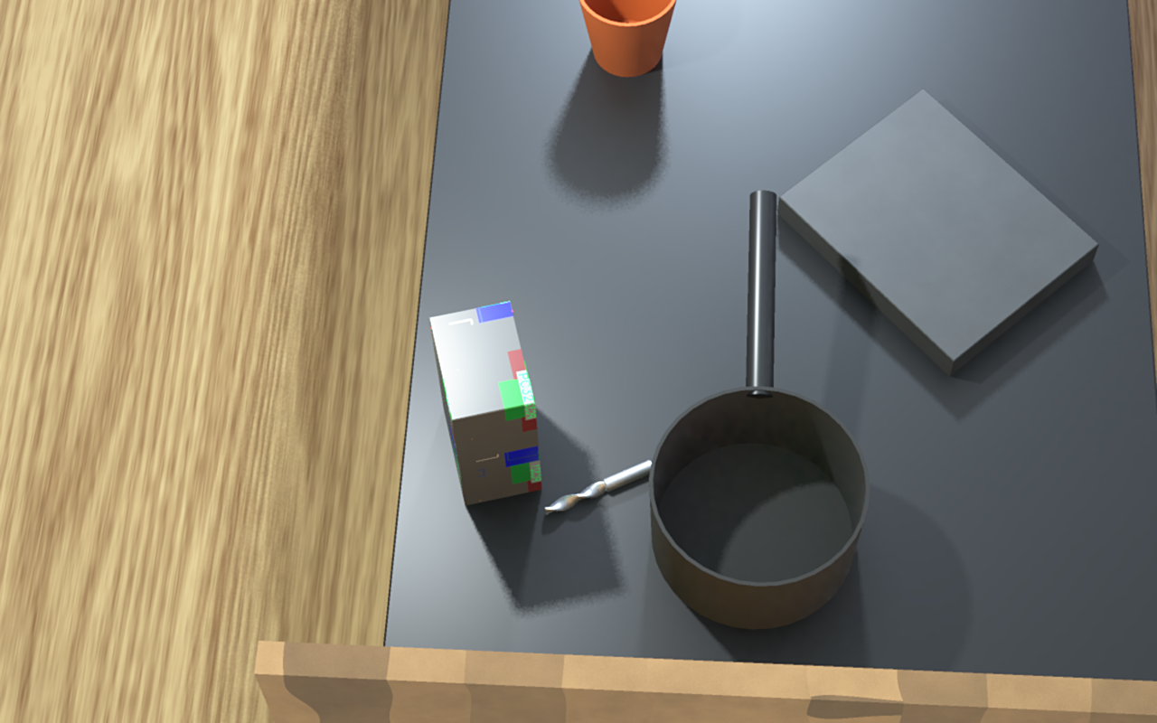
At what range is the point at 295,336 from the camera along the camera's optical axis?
109.34 inches

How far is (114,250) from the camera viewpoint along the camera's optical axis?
111.85 inches

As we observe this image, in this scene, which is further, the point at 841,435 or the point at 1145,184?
the point at 1145,184

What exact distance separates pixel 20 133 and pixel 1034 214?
4.959 ft

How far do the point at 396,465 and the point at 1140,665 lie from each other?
45.12 inches

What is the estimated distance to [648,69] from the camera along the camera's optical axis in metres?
2.030

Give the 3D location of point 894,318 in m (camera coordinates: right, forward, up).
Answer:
(0.267, 1.899, 0.036)

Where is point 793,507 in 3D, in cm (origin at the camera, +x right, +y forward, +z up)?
(17.4, 182.4, -11.8)

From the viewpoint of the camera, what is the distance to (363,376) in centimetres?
274.9

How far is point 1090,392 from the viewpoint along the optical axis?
187.2 cm

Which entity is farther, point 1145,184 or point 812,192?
point 1145,184

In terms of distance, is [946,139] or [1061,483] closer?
[1061,483]

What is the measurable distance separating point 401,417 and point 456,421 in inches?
40.46

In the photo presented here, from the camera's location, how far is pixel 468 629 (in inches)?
70.24

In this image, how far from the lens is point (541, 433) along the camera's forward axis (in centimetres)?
186.5

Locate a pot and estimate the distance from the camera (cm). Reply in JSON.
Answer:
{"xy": [757, 482], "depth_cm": 183.5}

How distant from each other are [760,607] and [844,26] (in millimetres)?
597

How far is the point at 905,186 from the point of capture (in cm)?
193.9
